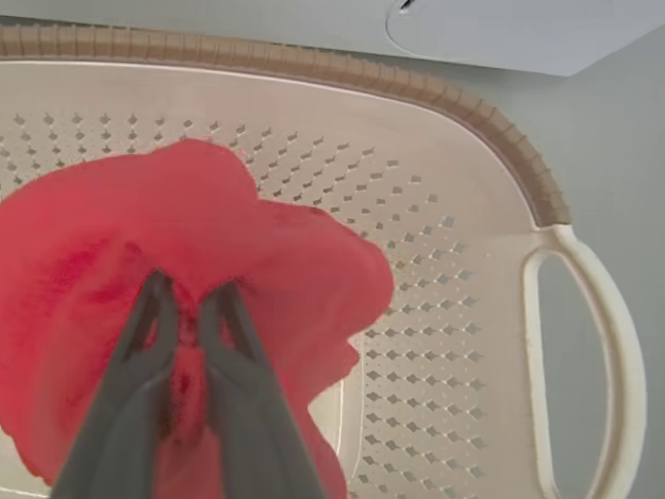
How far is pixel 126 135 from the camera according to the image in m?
0.24

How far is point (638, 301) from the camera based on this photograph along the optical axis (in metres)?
0.45

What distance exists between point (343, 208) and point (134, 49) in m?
0.16

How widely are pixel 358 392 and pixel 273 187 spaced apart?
145mm

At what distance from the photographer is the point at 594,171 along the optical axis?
1.522ft

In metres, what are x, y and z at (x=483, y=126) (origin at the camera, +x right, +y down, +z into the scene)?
(0.063, -0.053, 0.247)

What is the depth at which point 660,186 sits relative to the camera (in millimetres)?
482

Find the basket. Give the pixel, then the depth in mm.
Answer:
[121,44], 192 mm

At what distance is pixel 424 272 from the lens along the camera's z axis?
30.8 cm

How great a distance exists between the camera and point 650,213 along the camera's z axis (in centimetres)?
47.4

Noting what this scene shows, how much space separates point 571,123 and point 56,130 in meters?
0.40

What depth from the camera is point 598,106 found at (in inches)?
18.85

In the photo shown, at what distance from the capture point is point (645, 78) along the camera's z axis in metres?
0.50

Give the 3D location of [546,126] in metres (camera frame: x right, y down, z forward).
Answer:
(0.161, -0.096, 0.457)

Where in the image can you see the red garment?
(183, 211)

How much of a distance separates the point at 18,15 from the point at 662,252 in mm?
499
